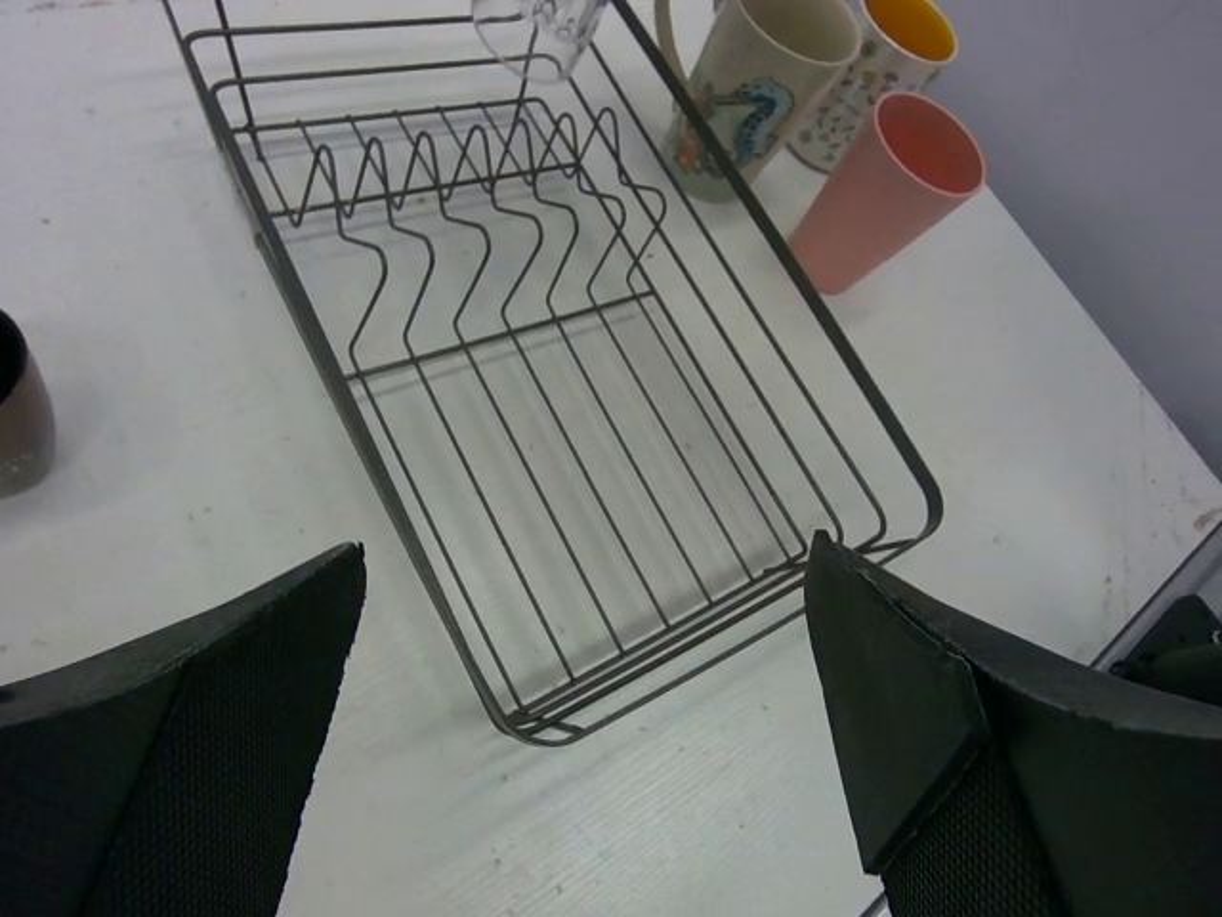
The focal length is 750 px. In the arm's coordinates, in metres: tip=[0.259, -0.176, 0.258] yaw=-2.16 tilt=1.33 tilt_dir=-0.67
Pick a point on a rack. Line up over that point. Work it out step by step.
Rack: pixel (575, 362)
Going straight down, the gripper lands at: (431, 740)
Error right in the image ≈ 0.063 m
Error up in the image ≈ 0.225 m
Image right, in the arm's axes = (cos(yaw), sin(yaw)) = (cos(-2.16), sin(-2.16)) = (-0.556, -0.831)
Image up, in the arm's axes = (-sin(yaw), cos(yaw)) = (0.831, -0.556)
Move = error right × image right + error up × image up = 0.063 × (-0.556, -0.831) + 0.225 × (0.831, -0.556) = (0.152, -0.177) m
New position = tip + move = (0.259, -0.176) + (0.152, -0.177) = (0.411, -0.353) m
Distance to move = √(0.152² + (-0.177)²) = 0.233 m
Already lined up (within 0.02 m)? 0.233 ≥ 0.02, so no
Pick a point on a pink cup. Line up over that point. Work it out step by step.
Pink cup: pixel (888, 157)
Going straight down, the gripper lands at: (431, 740)
Error right in the image ≈ 0.226 m
Error up in the image ≈ 0.334 m
Image right, in the arm's axes = (cos(yaw), sin(yaw)) = (cos(-2.16), sin(-2.16)) = (-0.556, -0.831)
Image up, in the arm's axes = (-sin(yaw), cos(yaw)) = (0.831, -0.556)
Move = error right × image right + error up × image up = 0.226 × (-0.556, -0.831) + 0.334 × (0.831, -0.556) = (0.152, -0.374) m
New position = tip + move = (0.259, -0.176) + (0.152, -0.374) = (0.411, -0.550) m
Distance to move = √(0.152² + (-0.374)²) = 0.404 m
Already lined up (within 0.02 m)? 0.404 ≥ 0.02, so no
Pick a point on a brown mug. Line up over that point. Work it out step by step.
Brown mug: pixel (27, 421)
Going straight down, the gripper lands at: (431, 740)
Error right in the image ≈ -0.177 m
Error up in the image ≈ 0.104 m
Image right, in the arm's axes = (cos(yaw), sin(yaw)) = (cos(-2.16), sin(-2.16)) = (-0.556, -0.831)
Image up, in the arm's axes = (-sin(yaw), cos(yaw)) = (0.831, -0.556)
Move = error right × image right + error up × image up = -0.177 × (-0.556, -0.831) + 0.104 × (0.831, -0.556) = (0.185, 0.089) m
New position = tip + move = (0.259, -0.176) + (0.185, 0.089) = (0.444, -0.087) m
Distance to move = √(0.185² + 0.089²) = 0.205 m
Already lined up (within 0.02 m)? 0.205 ≥ 0.02, so no
